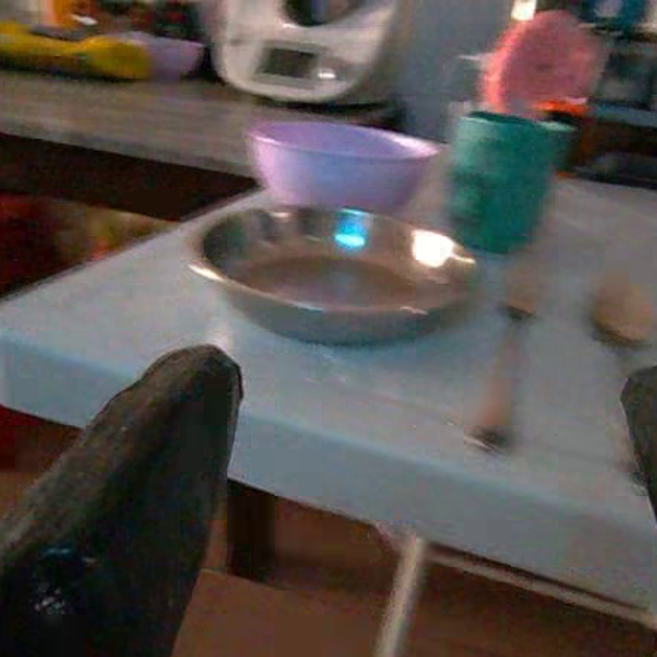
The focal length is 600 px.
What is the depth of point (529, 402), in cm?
27.8
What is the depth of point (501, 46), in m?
0.799
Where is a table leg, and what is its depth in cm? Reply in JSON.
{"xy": [256, 538], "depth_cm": 96.4}
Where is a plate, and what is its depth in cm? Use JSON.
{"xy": [341, 276], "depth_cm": 37.4}
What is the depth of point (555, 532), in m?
0.229
